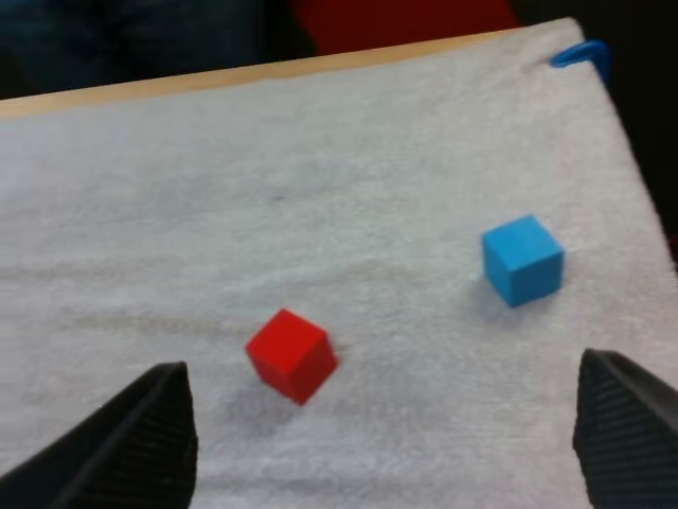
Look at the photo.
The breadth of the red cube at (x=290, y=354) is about 5.1cm.
